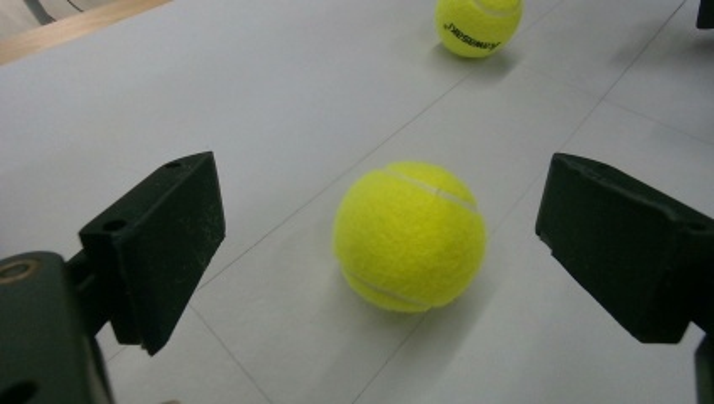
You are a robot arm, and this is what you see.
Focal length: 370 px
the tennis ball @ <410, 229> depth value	13.6 cm.
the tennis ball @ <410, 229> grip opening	5.9 cm.
